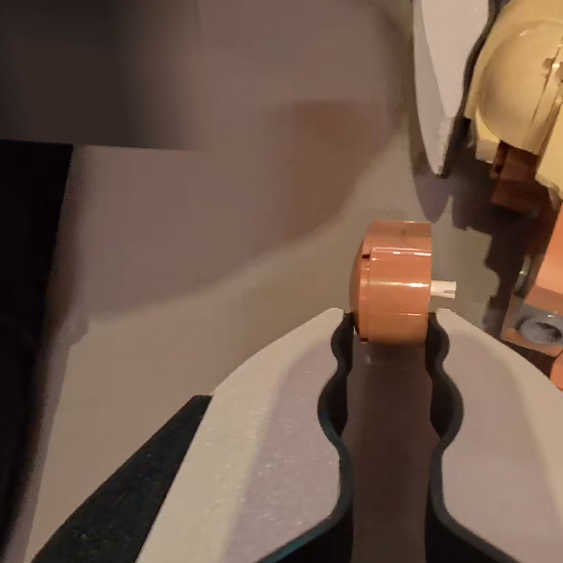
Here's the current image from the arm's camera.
How far from the camera would you say the spot at pixel <168, 306> is? Answer: Roughly 22.6 cm.
How far from the camera would you say the spot at pixel <418, 331> is? Answer: Roughly 12.3 cm.
How far from the camera would you say the spot at pixel <306, 384> is? Answer: Roughly 9.7 cm.
How far from the camera would you say the spot at pixel <183, 302> is? Answer: Roughly 22.4 cm.
How far from the camera would you say the spot at pixel <483, 107> is? Answer: Roughly 13.1 cm.
How far from the camera would you say the spot at pixel <326, 48> is? Answer: Roughly 25.2 cm.
What is the depth value of the spot at pixel <344, 288>? Answer: It's about 20.2 cm away.
